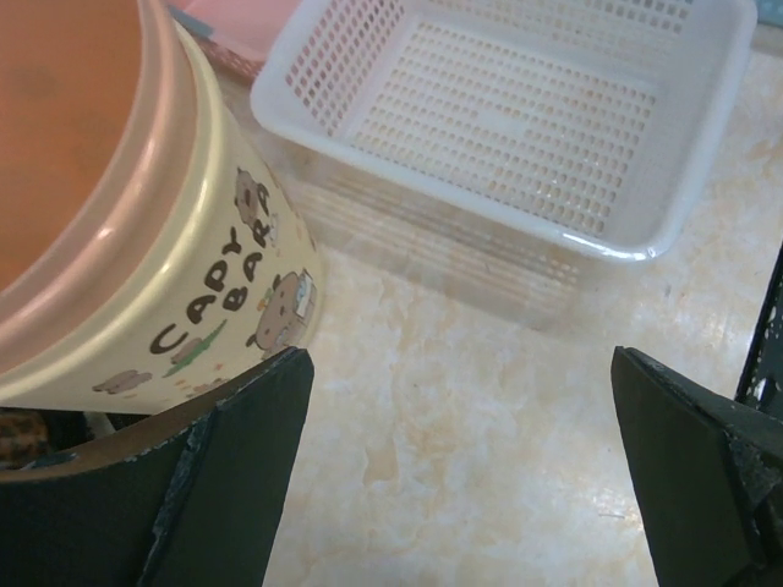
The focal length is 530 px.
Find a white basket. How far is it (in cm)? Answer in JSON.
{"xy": [535, 109], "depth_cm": 51.7}
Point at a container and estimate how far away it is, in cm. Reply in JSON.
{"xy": [159, 287], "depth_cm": 23.7}
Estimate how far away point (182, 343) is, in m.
0.29
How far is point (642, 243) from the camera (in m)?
0.37
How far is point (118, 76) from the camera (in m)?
0.34
